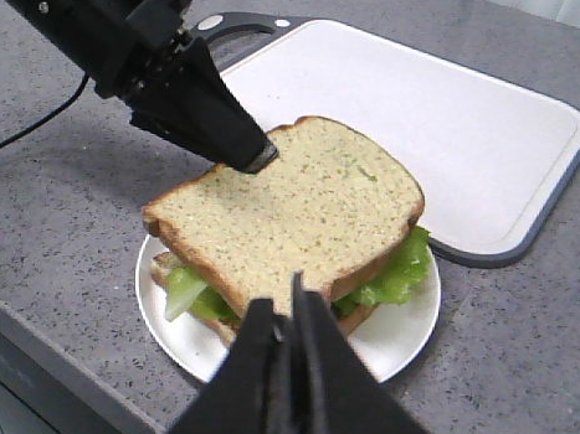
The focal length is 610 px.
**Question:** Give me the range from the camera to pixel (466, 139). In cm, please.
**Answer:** about 50.9 cm

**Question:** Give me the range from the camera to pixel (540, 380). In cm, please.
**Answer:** about 35.5 cm

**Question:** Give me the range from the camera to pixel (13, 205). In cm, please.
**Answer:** about 43.0 cm

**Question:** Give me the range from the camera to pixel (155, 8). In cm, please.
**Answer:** about 28.4 cm

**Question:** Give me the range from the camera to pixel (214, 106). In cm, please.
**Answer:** about 33.8 cm

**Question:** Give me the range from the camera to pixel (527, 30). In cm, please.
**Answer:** about 68.3 cm

